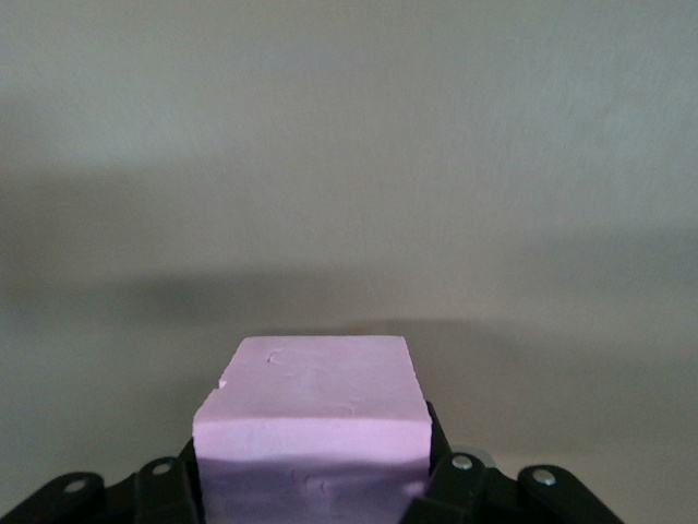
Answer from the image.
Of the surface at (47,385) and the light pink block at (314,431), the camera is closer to the light pink block at (314,431).
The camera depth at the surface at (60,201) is 23 centimetres.
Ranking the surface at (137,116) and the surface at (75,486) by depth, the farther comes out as the surface at (137,116).
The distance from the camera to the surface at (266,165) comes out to 21 centimetres.
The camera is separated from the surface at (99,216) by 23 centimetres.
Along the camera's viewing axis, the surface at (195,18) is 20 centimetres out.
